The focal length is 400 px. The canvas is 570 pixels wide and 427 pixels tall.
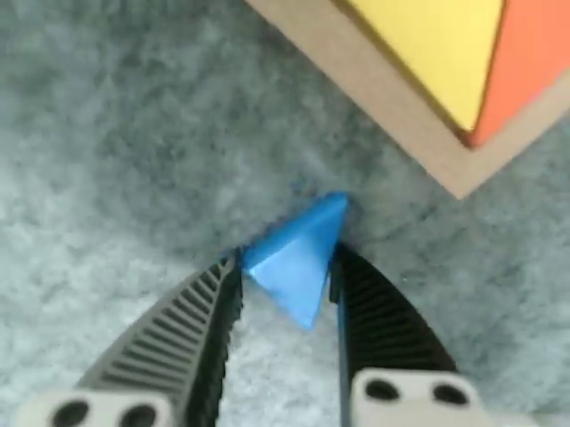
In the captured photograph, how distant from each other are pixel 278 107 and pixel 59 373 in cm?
11.5

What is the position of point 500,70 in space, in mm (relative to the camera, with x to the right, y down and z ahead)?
(44, -30, 82)

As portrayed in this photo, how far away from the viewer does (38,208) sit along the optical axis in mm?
99

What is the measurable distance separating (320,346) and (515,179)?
8.2 centimetres

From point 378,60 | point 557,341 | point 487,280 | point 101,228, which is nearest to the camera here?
point 378,60

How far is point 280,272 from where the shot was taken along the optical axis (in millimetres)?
112

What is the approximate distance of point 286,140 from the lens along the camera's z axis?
0.317 ft

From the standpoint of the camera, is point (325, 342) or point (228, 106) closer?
point (228, 106)

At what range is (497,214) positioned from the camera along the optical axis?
11.7 centimetres

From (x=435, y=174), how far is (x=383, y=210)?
2.0 cm

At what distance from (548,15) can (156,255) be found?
10.5 centimetres

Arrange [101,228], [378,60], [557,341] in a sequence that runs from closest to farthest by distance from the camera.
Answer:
1. [378,60]
2. [101,228]
3. [557,341]

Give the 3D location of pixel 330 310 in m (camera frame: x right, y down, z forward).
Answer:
(0.015, 0.031, 0.132)

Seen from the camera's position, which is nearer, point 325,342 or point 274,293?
point 274,293

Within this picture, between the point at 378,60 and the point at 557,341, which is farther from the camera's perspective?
the point at 557,341

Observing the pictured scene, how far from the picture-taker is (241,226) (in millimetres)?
109

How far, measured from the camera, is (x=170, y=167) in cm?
9.7

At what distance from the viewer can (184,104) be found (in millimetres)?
89

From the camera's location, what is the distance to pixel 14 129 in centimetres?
8.7

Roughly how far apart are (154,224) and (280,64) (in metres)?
0.05

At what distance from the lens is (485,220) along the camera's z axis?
0.12 m

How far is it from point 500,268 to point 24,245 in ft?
0.46

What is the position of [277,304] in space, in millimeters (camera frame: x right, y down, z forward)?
(-2, 28, 128)
